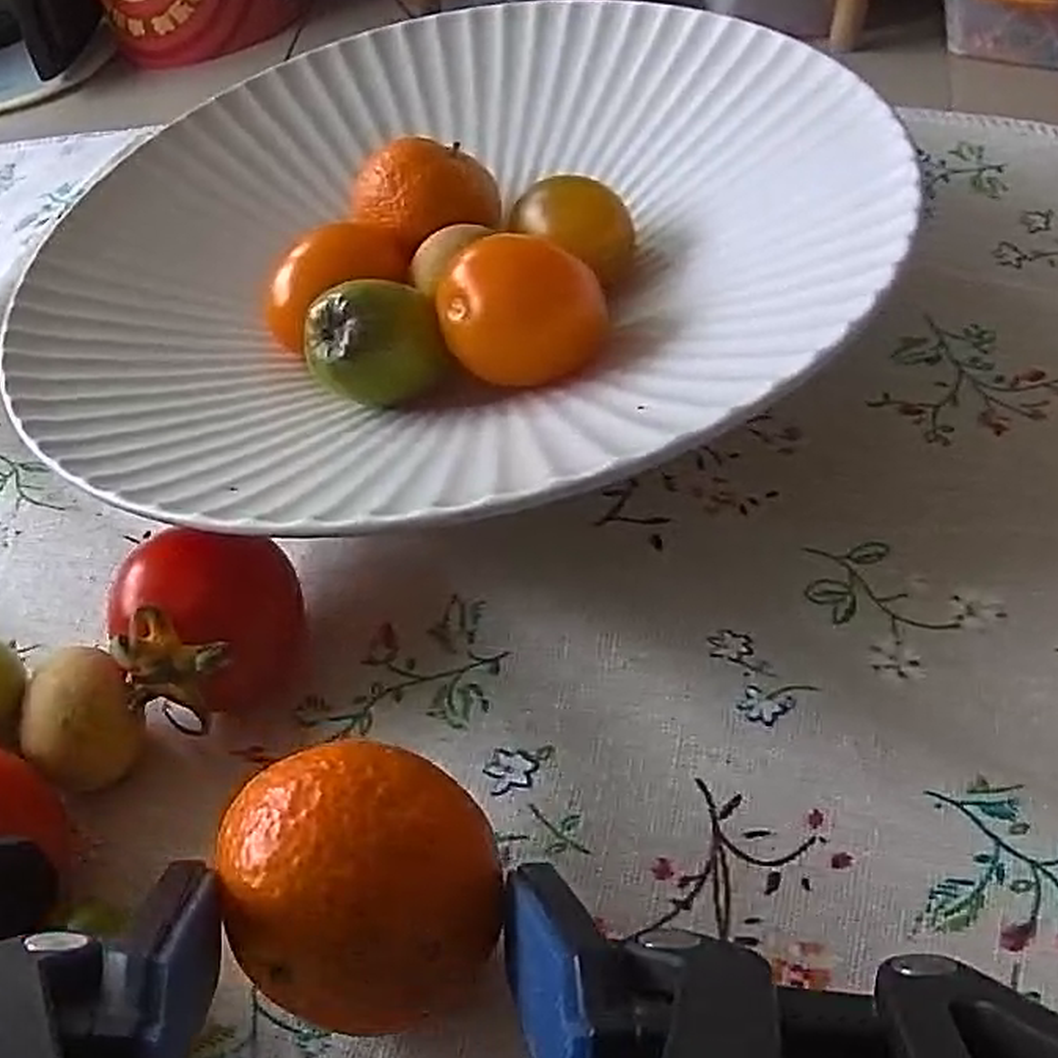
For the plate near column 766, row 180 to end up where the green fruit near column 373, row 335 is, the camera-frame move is 9.1 cm left, 4.3 cm down and 0.9 cm back.
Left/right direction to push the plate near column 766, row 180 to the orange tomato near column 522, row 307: left.
